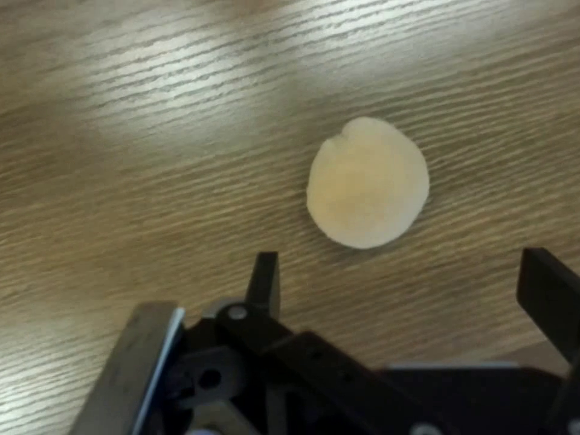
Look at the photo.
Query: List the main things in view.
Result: A pale round object, a wood-grain surface, a gripper
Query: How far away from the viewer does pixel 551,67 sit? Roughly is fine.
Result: 19 cm.
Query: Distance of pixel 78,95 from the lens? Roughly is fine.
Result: 22 cm.
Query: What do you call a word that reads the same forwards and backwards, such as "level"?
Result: A word like that is called a palindrome.
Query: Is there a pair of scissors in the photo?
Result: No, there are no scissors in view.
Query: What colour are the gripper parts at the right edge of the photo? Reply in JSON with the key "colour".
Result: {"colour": "black"}
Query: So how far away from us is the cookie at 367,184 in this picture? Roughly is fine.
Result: 20 cm.
